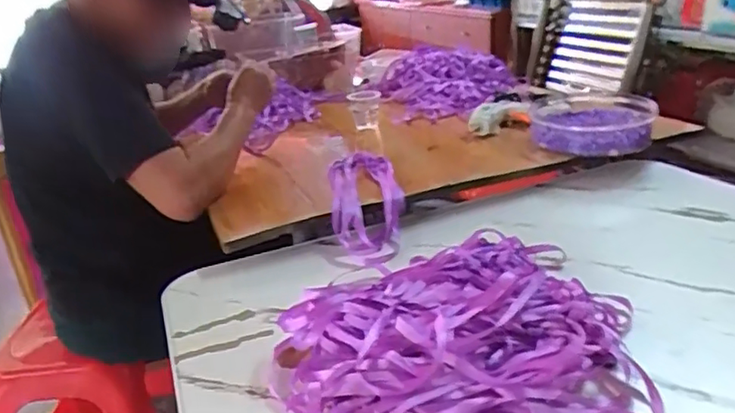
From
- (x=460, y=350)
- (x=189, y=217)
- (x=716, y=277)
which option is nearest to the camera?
(x=460, y=350)

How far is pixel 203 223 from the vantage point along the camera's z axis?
88.6cm

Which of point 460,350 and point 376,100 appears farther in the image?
point 376,100

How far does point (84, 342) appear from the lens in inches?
42.70

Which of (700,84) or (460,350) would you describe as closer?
(460,350)

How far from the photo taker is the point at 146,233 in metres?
0.91

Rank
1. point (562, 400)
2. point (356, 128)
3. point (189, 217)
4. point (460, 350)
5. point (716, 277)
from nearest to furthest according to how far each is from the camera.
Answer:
point (562, 400)
point (460, 350)
point (716, 277)
point (189, 217)
point (356, 128)

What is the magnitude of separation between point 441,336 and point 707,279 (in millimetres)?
333

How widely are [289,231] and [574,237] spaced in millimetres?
384

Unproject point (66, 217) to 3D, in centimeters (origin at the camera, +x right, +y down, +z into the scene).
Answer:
(-49.1, 1.8, 97.9)

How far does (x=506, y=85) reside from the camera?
1.52 meters

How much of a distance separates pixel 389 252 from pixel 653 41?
1.67 m

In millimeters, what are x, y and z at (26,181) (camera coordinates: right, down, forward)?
(-576, -43, 1014)

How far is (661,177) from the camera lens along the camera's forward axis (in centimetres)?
94.9

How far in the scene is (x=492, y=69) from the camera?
1535 mm

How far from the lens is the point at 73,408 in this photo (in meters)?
1.54

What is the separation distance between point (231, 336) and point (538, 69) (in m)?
2.47

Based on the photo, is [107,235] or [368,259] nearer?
[368,259]

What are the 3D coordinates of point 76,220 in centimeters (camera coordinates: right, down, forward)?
(-47.0, 2.3, 96.9)

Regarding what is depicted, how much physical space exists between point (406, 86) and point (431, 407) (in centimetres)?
113.4

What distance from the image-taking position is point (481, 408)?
1.549 feet

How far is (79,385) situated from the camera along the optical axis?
3.644 ft

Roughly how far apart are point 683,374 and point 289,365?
1.242 ft
